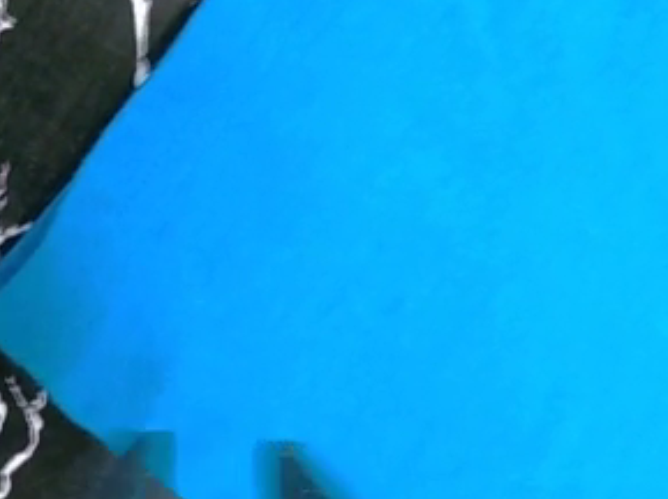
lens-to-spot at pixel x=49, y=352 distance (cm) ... 17
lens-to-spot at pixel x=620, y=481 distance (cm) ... 27
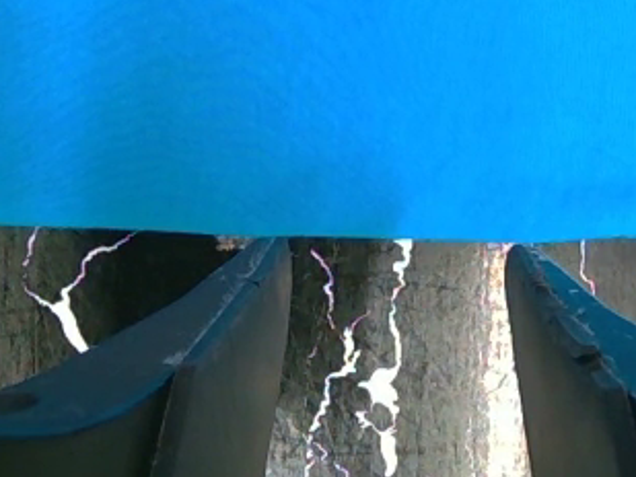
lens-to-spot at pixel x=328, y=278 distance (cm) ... 19
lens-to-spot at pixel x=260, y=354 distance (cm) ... 13
